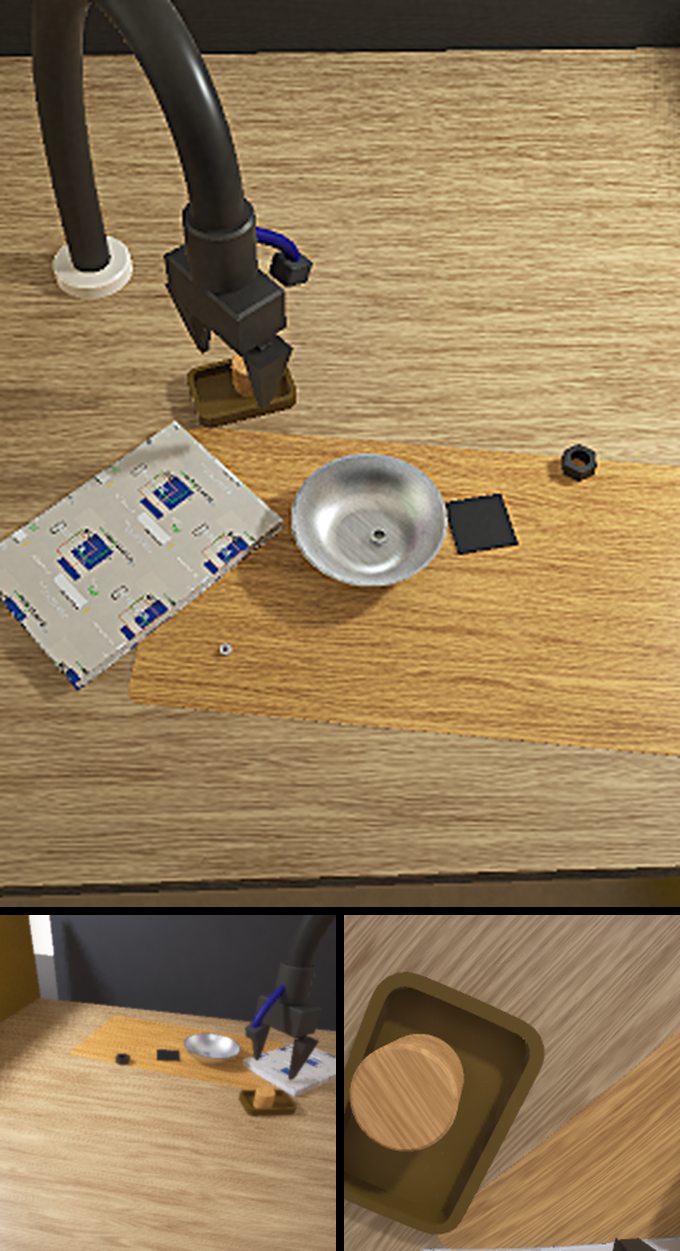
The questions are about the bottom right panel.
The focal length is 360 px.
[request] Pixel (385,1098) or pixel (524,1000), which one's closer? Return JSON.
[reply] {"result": "pixel (385,1098)"}
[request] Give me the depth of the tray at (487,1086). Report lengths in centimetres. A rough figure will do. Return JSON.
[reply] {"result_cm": 16}
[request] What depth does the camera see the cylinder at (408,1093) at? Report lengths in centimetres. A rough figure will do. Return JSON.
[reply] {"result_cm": 12}
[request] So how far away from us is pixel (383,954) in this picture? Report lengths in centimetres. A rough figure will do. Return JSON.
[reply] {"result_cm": 15}
